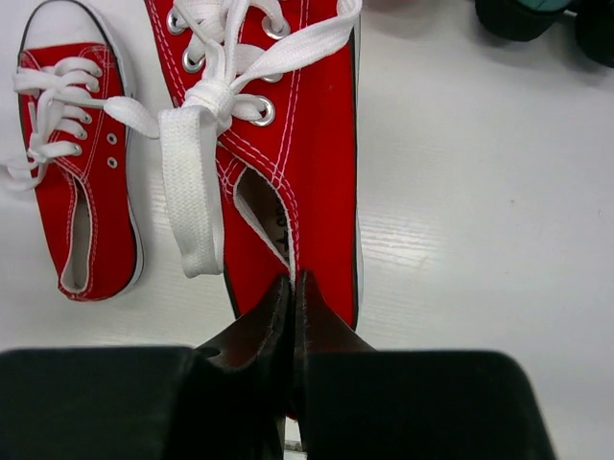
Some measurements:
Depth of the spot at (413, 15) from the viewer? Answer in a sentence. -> Along the camera's viewing axis, the spot at (413, 15) is 37.3 cm out.
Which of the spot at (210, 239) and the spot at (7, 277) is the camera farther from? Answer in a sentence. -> Of the spot at (210, 239) and the spot at (7, 277), the camera is farther from the spot at (7, 277).
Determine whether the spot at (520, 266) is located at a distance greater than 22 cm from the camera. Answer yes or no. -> yes
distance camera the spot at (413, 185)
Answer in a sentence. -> In this image, the depth of the spot at (413, 185) is roughly 35.5 cm.
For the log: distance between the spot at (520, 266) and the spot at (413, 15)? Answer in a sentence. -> Between the spot at (520, 266) and the spot at (413, 15), the distance is 26.7 cm.
